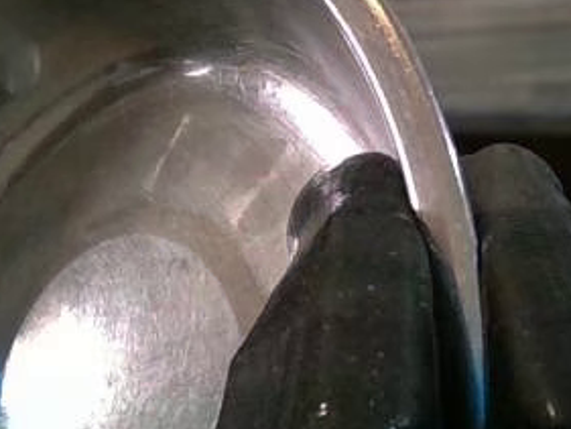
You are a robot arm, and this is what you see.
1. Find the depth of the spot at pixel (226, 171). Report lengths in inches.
5.8 inches
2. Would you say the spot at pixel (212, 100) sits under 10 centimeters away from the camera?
no
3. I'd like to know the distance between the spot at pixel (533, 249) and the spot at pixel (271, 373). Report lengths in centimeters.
2.5 centimeters
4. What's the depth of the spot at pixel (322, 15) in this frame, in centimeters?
10.1 centimeters
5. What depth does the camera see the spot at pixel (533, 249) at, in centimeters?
7.0 centimeters
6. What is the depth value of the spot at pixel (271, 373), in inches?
2.6 inches
